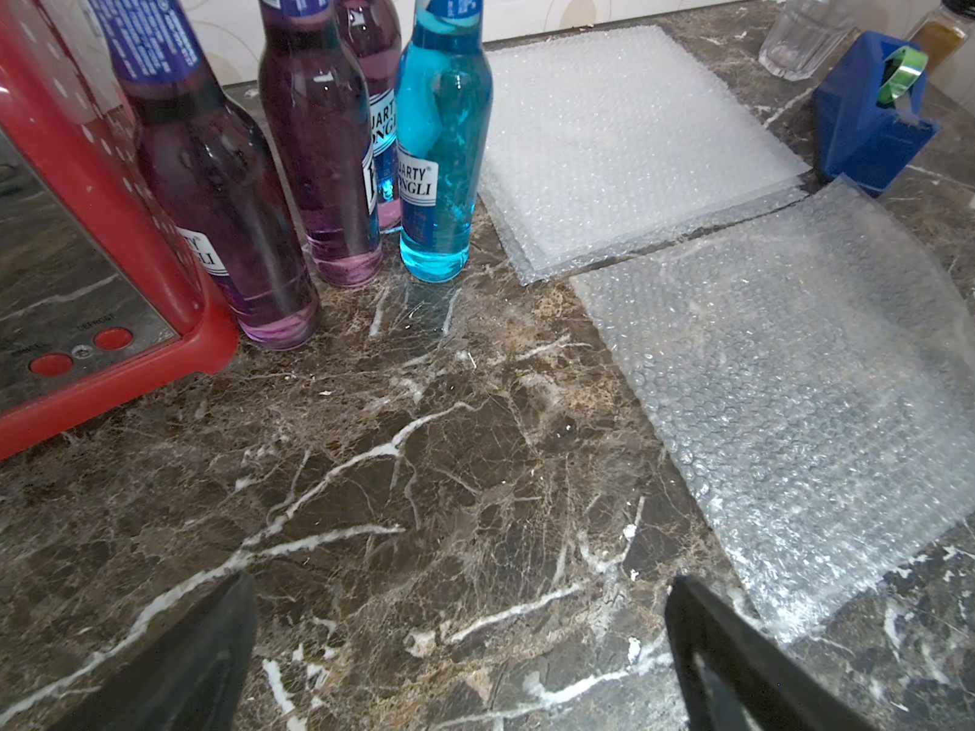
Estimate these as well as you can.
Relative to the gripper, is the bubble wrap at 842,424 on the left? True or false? false
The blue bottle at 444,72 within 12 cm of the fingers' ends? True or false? false
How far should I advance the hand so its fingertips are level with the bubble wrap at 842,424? 7.4 in
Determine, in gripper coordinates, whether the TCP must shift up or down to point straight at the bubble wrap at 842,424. down
